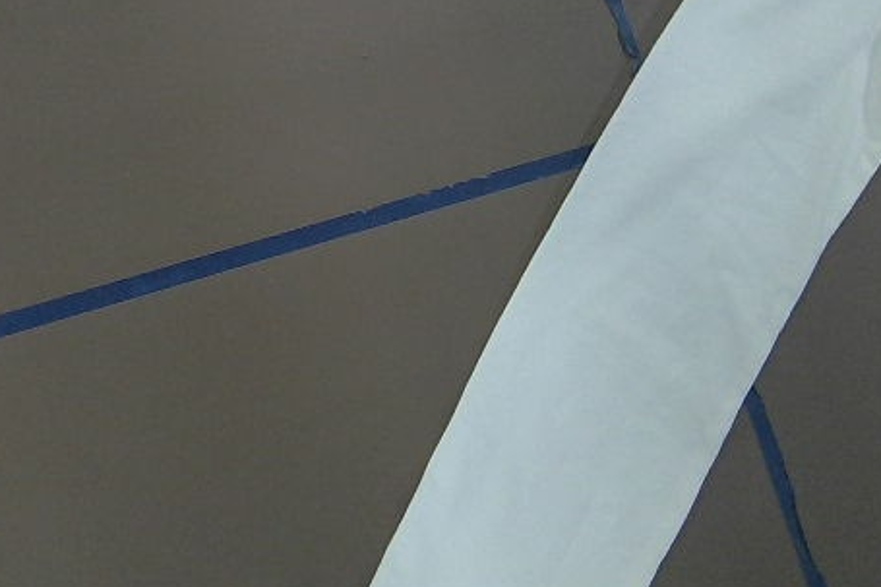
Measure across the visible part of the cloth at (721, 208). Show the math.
Actual span ~ 13.5 cm
Edge pixels: (599, 142), (816, 259)
Apparent span = sqrt((816 - 599)**2 + (259 - 142)**2) = 247 px
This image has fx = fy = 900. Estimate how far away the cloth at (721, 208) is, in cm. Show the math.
Depth = focal length * actual span / apparent span = 900 * 13.5 / 247 = 49.2 cm
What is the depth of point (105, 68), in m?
0.438
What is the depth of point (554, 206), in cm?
46.4
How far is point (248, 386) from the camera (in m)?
0.423
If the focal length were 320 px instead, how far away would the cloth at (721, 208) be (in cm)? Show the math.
Depth = focal length * actual span / apparent span = 320 * 13.5 / 247 = 17.5 cm
